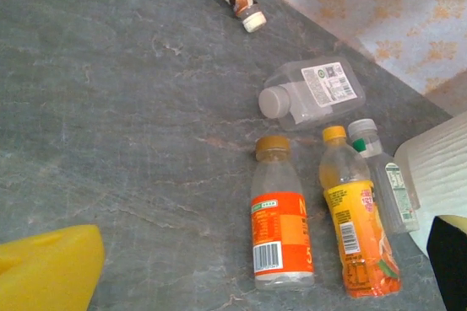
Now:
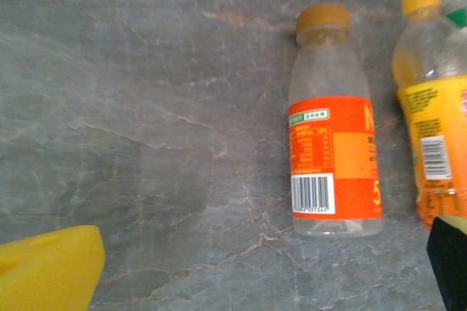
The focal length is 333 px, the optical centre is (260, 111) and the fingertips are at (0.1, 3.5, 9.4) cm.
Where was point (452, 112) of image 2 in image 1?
[356, 205]
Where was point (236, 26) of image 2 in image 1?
[217, 147]
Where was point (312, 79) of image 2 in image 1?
[265, 182]
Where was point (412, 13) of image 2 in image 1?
[329, 140]
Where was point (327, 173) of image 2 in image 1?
[277, 241]
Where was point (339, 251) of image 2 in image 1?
out of view
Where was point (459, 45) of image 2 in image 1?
[358, 162]
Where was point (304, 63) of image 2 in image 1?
[261, 172]
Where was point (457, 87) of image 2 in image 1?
[358, 188]
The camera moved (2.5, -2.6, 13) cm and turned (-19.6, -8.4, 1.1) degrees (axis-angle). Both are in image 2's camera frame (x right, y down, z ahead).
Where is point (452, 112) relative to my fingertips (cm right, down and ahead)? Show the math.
In image 1: (356, 205)
Lens distortion: small
Without the rotation = (356, 205) rotated by (19.6, 8.4, -1.1) degrees = (408, 88)
Disparity in x = 408 - 452 = -44 px
Pixels from centre = 408 - 260 = 148 px
Depth = (focal length × move right - pixels from centre × move ahead) / disparity = (333 × 2.5 - 148 × 13) / (-44) = (832.5 - 1924) / (-44) = -1091.5 / (-44) = 24.8 cm
Right of the camera = (x - centre x) × depth / focal length = (452 - 260) × 24.8 / 333 = 14.3 cm
Down from the camera = (y - centre y) × depth / focal length = (112 - 111) × 24.8 / 333 = 0.1 cm
From the fingertips = (right, down, depth) - fingertips = (14.3, 0.1, 24.8) - (0.1, 3.5, 9.4) = (14.2, -3.4, 15.4) cm
Between the fingers? no
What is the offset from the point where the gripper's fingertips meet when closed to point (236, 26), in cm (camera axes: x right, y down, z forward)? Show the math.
In image 1: (217, 147)
Lens distortion: small
Without the rotation = (217, 147) rotated by (19.6, 8.4, -1.1) degrees = (266, 32)
Disparity in x = 266 - 236 = 30 px
Pixels from centre = 266 - 260 = 6 px
Depth = (focal length × move right - pixels from centre × move ahead) / disparity = (333 × 2.5 - 6 × 13) / 30 = (832.5 - 78) / 30 = 754.5 / 30 = 25.1 cm
Right of the camera = (x - centre x) × depth / focal length = (236 - 260) × 25.1 / 333 = -1.8 cm
Down from the camera = (y - centre y) × depth / focal length = (26 - 111) × 25.1 / 333 = -6.4 cm
From the fingertips = (right, down, depth) - fingertips = (-1.8, -6.4, 25.1) - (0.1, 3.5, 9.4) = (-1.9, -9.9, 15.7) cm
Between the fingers? no
